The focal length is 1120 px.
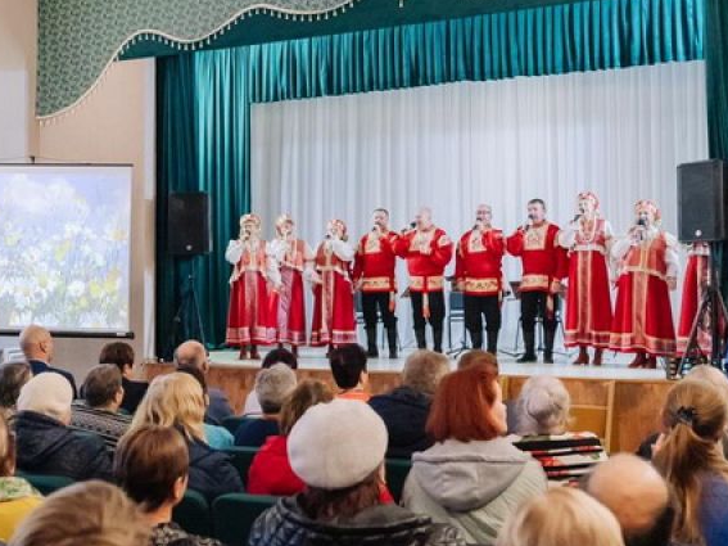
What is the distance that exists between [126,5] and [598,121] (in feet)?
13.6

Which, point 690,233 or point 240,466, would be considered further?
point 690,233

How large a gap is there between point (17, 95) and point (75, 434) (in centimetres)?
688

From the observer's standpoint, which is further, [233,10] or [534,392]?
[233,10]

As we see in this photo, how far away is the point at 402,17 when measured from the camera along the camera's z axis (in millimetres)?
8476

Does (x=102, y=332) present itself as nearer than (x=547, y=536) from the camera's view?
No

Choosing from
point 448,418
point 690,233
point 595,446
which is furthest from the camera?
point 690,233

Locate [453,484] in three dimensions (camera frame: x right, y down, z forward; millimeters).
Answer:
(211, 503, 2690)

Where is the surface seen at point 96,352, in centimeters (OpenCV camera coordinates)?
(-225, 67, 929)

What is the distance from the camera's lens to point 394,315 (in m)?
8.99

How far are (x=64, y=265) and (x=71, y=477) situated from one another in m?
5.71

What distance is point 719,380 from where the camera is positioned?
339cm

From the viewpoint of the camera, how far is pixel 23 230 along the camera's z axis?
8691 millimetres

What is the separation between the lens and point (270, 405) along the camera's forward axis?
4361 millimetres

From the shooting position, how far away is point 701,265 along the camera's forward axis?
24.7 ft

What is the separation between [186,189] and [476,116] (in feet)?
8.72

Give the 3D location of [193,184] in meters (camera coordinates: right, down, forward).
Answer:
(-1.50, -0.78, 9.66)

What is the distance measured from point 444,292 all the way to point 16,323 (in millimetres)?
3386

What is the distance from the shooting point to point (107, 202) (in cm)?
882

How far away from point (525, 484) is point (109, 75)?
763 cm

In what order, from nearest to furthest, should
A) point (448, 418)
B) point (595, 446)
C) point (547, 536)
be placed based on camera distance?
1. point (547, 536)
2. point (448, 418)
3. point (595, 446)

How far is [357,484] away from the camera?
220 cm

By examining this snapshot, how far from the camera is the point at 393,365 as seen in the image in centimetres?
837
